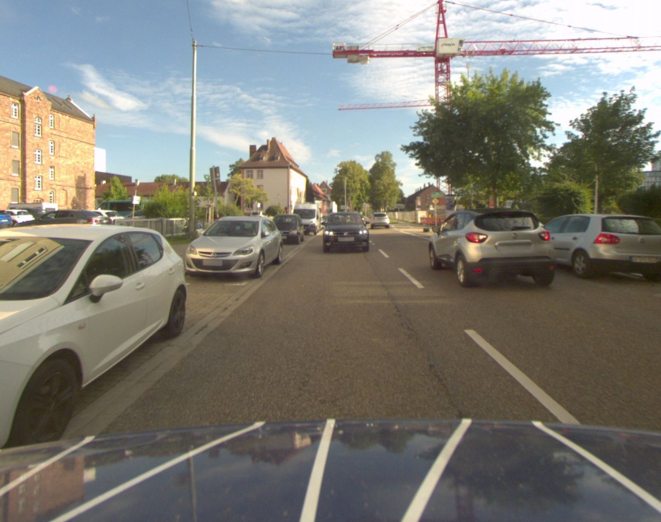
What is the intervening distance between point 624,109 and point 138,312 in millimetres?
17760

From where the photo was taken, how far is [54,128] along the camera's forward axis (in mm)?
58685

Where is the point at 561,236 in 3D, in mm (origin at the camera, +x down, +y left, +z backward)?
(-410, -3656, -6330)

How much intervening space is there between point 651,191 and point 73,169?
238 ft

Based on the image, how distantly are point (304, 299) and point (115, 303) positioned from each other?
15.0 feet

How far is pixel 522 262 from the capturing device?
6.46 meters

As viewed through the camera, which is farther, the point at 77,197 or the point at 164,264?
the point at 77,197

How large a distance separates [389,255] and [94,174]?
69956mm

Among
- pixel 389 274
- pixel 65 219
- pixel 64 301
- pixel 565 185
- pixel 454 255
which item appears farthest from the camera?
pixel 565 185

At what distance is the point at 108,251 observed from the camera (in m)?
3.92

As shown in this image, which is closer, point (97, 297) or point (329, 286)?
point (97, 297)

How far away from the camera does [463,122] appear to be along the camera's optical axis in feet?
84.8

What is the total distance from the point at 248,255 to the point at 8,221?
101ft

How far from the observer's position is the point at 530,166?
25489 mm

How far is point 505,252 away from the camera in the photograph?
6.47m

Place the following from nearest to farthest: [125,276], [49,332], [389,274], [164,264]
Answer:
[49,332] < [125,276] < [164,264] < [389,274]

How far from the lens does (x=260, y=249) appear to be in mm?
9764

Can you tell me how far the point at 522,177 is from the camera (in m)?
23.8

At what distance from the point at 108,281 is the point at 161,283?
862 millimetres

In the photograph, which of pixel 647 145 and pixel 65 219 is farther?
pixel 65 219

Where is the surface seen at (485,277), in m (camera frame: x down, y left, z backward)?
(0.24, -2.56, -6.68)

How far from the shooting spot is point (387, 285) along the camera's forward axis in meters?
8.87

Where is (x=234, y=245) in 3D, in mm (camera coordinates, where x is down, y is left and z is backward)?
(-396, 2267, -9569)
